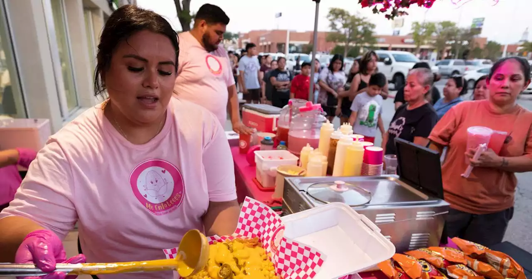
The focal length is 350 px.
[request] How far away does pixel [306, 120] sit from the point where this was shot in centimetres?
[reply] 199
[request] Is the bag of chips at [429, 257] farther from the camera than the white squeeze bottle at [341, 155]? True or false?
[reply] False
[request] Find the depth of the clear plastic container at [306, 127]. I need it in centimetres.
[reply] 198
